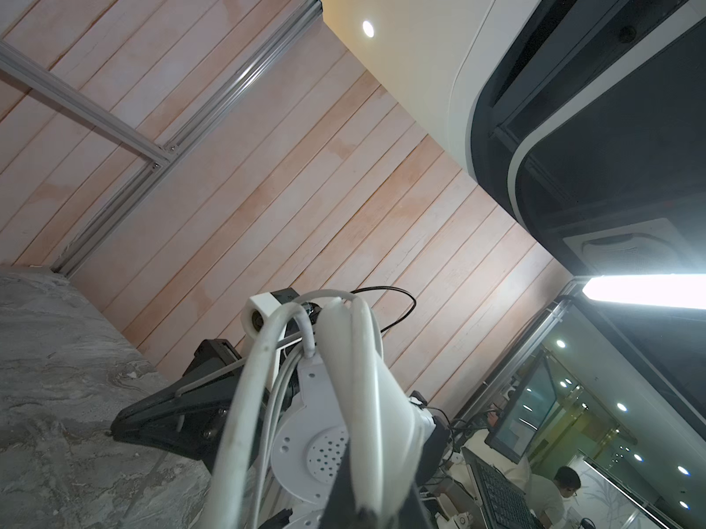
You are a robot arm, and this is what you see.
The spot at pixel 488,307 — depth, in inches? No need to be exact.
Close to 32 in.
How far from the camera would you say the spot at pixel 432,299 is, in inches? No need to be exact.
The camera is 32 in from the spot at pixel 432,299.
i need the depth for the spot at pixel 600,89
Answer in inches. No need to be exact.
56 in.
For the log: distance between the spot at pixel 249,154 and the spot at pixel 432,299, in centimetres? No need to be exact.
About 64 cm, straight-line.
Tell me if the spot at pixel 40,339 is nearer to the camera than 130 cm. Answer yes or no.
Yes
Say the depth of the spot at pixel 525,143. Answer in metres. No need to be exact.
That's 2.07 m.
